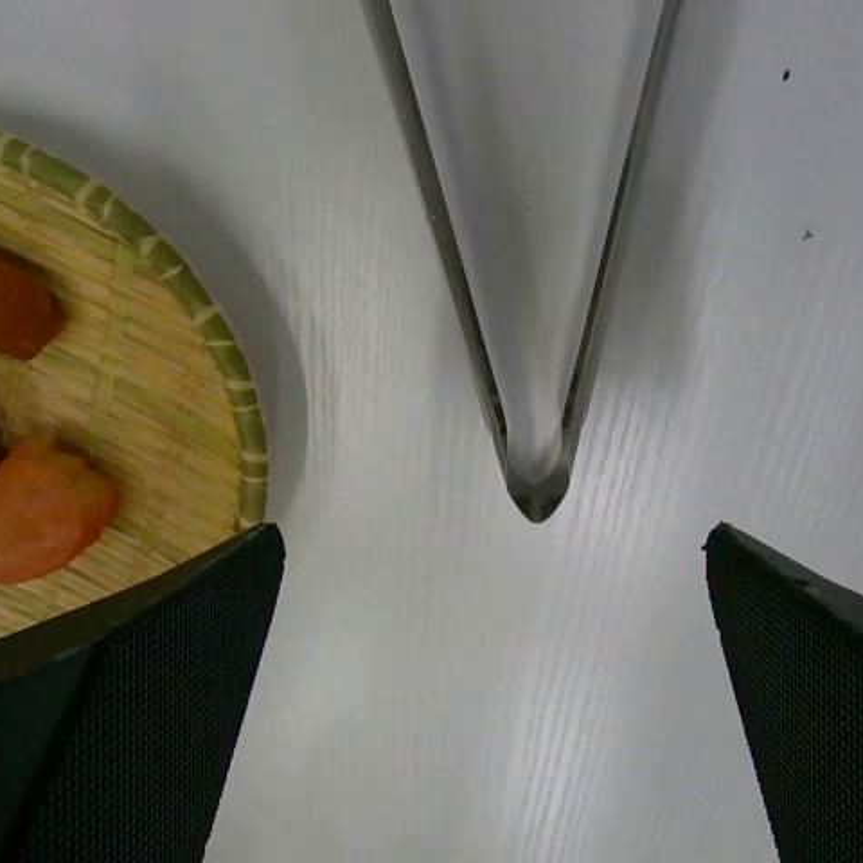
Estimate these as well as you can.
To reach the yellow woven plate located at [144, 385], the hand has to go left.
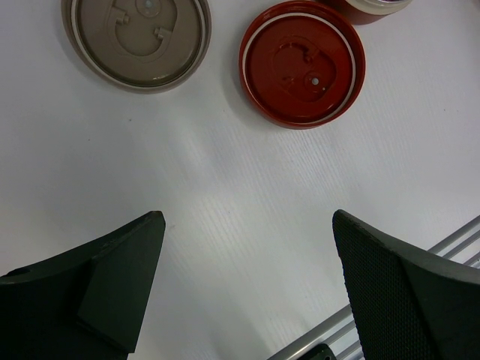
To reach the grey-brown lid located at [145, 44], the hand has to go left.
